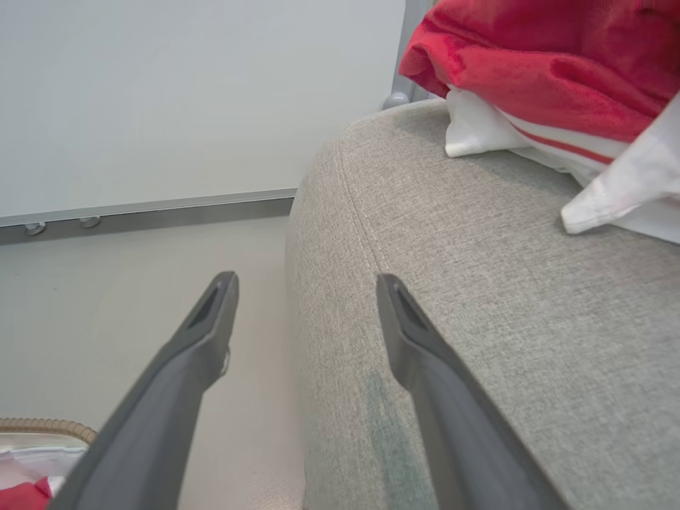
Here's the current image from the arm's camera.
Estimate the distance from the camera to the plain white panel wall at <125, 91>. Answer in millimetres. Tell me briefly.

Around 436 mm.

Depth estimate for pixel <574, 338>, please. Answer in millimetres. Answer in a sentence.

Pixel <574, 338> sits about 135 mm away.

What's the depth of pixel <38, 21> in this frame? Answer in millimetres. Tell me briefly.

Approximately 353 mm.

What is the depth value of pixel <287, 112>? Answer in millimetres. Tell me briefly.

Looks like 518 mm.

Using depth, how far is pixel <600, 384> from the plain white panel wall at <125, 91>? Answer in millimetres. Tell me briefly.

roughly 559 mm

